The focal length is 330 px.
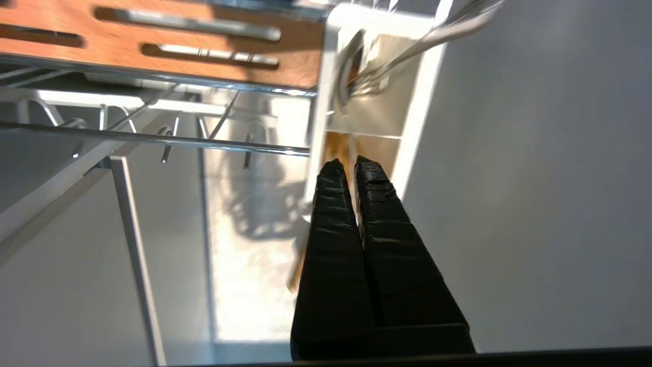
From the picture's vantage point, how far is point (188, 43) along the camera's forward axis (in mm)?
199

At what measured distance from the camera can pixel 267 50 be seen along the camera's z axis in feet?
0.668

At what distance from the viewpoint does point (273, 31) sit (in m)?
0.196

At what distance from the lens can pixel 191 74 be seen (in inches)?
8.39

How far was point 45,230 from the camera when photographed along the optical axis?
0.883 ft

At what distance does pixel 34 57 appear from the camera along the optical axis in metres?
0.204

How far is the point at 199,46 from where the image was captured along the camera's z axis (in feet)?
0.655

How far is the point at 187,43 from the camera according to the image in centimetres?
19.9
